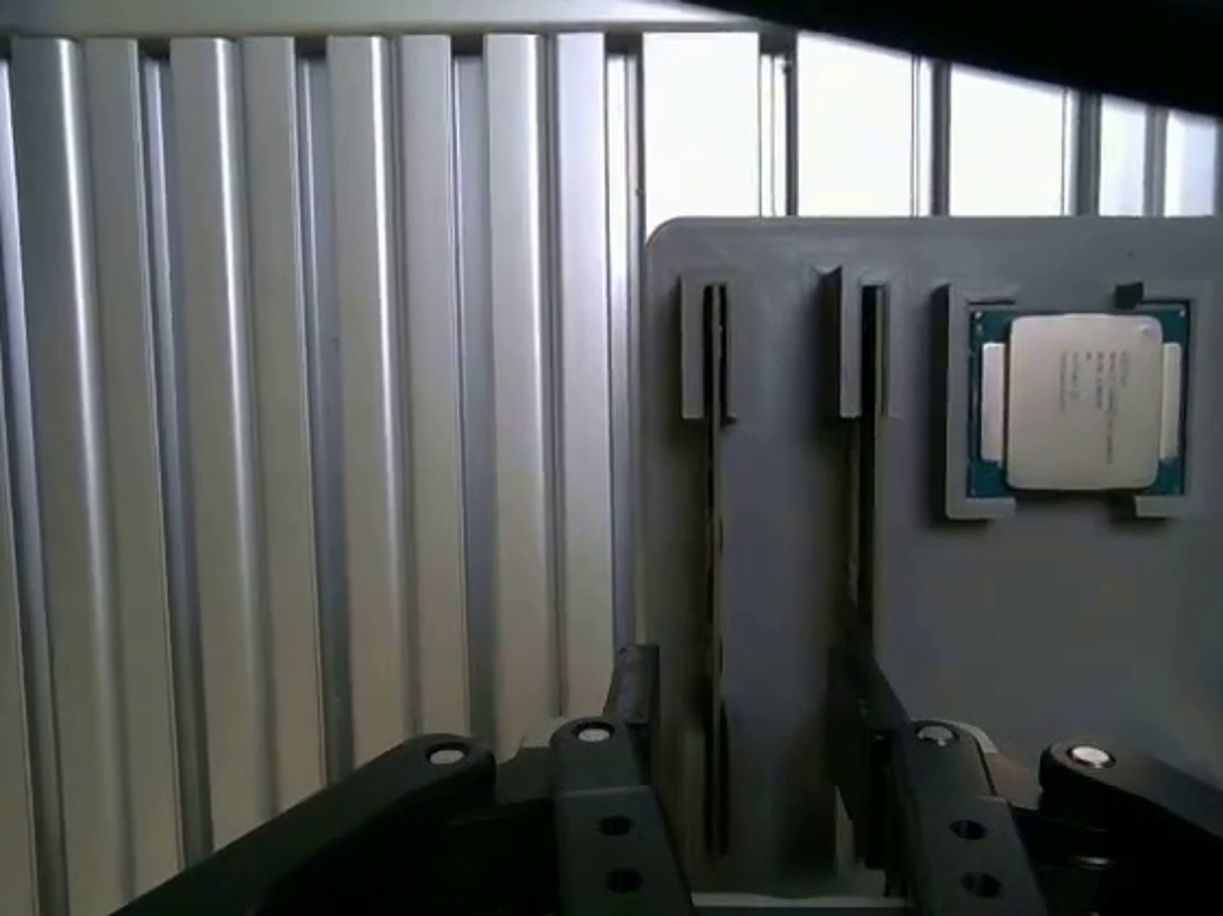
(1) Let's figure out how wide the processor chip is.
Solution: 3.8 centimetres
(2) How far does the processor chip lie from the point of view of this shot?
Solution: 20.5 centimetres
